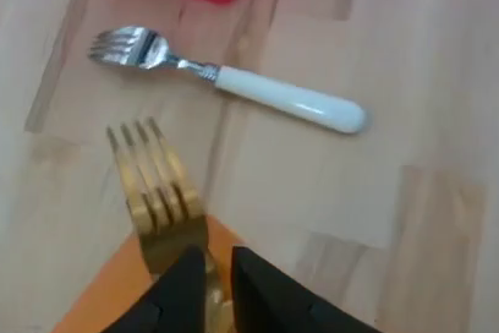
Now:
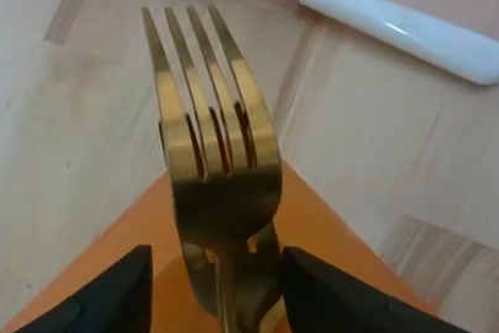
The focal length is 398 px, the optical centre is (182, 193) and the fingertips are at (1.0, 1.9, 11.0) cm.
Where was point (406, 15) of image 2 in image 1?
[291, 91]
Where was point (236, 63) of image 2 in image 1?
[170, 154]
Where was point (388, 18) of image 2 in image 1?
[279, 95]
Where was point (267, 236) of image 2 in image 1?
[211, 260]
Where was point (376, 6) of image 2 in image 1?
[270, 87]
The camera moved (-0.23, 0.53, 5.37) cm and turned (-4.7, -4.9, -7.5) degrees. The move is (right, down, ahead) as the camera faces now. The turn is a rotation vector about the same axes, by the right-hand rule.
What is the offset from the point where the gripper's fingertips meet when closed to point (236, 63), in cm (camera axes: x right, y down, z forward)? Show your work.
Match in image 1: (170, 154)
Lens distortion: small
Without the rotation = (170, 154) rotated by (4.7, 4.9, 7.5) degrees = (211, 122)
Disparity in y = 122 - 63 = 59 px
Pixels from centre = 122 - 193 = -71 px
Depth = (focal length × move down - pixels from centre × move ahead) / disparity = (398 × 0.53 - (-71) × 5.37) / 59 = (210.94 - (-381.27)) / 59 = 592.21 / 59 = 10.0 cm
Right of the camera = (x - centre x) × depth / focal length = (236 - 182) × 10.0 / 398 = 1.4 cm
Down from the camera = (y - centre y) × depth / focal length = (63 - 193) × 10.0 / 398 = -3.3 cm
Offset = (right, down, depth) - fingertips = (1.4, -3.3, 10.0) - (1.0, 1.9, 11.0) = (0.4, -5.2, -1.0) cm
Is that point where the fingertips would close? no
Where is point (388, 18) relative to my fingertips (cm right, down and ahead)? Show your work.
Match in image 1: (279, 95)
Lens distortion: small
Without the rotation = (279, 95) rotated by (4.7, 4.9, 7.5) degrees = (333, 73)
Disparity in x = 333 - 388 = -55 px
Pixels from centre = 333 - 182 = 151 px
Depth = (focal length × move right - pixels from centre × move ahead) / disparity = (398 × (-0.23) - 151 × 5.37) / (-55) = (-91.54 - 810.87) / (-55) = -902.41 / (-55) = 16.4 cm
Right of the camera = (x - centre x) × depth / focal length = (388 - 182) × 16.4 / 398 = 8.5 cm
Down from the camera = (y - centre y) × depth / focal length = (18 - 193) × 16.4 / 398 = -7.2 cm
Offset = (right, down, depth) - fingertips = (8.5, -7.2, 16.4) - (1.0, 1.9, 11.0) = (7.5, -9.1, 5.4) cm
Is that point where the fingertips would close? no
